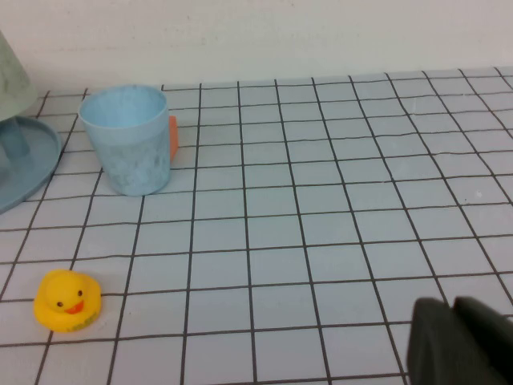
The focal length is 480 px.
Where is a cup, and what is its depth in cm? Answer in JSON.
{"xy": [125, 118], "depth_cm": 46.0}
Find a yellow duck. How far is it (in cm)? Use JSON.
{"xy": [68, 298], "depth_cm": 32.0}
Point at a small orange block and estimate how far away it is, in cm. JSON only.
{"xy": [175, 128], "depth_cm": 48.4}
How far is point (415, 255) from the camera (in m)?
0.39
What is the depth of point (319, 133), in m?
0.52
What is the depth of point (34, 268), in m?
0.39
